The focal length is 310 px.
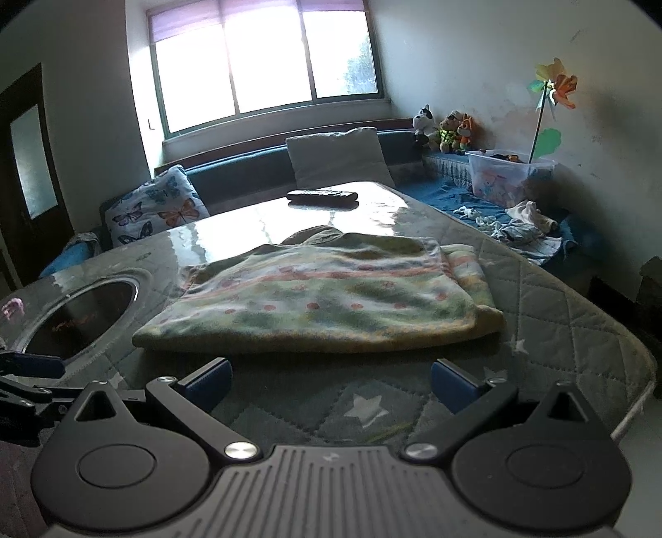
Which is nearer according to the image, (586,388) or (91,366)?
(586,388)

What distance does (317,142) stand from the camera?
1.751 meters

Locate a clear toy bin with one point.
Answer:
(507, 174)

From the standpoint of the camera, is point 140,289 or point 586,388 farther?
point 140,289

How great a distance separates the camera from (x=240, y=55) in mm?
2067

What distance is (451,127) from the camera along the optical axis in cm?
169.2

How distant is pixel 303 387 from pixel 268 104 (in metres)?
2.800

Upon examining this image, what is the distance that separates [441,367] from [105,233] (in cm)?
211.5

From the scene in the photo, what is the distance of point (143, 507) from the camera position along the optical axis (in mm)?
35

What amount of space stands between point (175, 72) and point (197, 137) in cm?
73.5

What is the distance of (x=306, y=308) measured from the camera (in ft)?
0.802

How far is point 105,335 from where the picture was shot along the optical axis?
0.958 ft

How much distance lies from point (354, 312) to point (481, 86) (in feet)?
6.064

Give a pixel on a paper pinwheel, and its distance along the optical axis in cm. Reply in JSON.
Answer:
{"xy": [555, 89], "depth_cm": 80.8}

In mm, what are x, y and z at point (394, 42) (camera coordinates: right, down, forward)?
(538, -2097, 1979)

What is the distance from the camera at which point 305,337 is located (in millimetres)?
218

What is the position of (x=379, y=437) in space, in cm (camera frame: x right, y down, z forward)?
(2.7, 8.5, 15.9)

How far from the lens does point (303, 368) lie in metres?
0.217

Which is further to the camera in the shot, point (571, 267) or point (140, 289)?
point (571, 267)
